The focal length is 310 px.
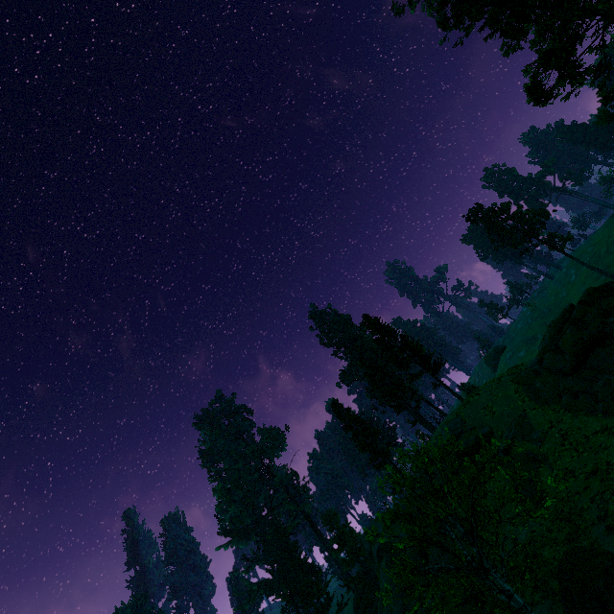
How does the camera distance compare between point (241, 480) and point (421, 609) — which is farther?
point (241, 480)

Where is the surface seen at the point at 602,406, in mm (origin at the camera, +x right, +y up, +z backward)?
(20019, -6716, -20766)

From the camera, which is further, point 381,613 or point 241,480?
point 241,480

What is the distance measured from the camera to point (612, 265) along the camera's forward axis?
50.7m

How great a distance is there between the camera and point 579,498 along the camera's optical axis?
62.5ft

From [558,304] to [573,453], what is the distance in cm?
5315

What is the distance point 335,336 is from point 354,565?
4203 cm

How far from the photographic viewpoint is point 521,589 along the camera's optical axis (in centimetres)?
1834

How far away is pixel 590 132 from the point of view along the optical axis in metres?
77.6

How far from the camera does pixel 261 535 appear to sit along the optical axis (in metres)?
68.4

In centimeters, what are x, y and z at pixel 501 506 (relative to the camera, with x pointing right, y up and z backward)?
(930, -953, -1470)

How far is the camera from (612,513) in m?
16.4

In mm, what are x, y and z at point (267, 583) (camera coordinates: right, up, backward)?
(-8422, -58545, -64938)

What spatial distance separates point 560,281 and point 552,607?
69894 millimetres

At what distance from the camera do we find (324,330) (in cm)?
7225

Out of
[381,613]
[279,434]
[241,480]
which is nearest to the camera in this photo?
[381,613]

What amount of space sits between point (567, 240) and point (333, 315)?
44.7 metres

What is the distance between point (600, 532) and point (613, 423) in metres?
7.20

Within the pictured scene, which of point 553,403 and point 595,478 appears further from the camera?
point 553,403

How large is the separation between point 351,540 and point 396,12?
82.5 meters

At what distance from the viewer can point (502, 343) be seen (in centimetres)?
7531

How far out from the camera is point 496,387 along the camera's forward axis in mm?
29688

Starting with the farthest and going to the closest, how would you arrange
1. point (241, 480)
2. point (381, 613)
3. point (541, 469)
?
point (241, 480) > point (381, 613) > point (541, 469)
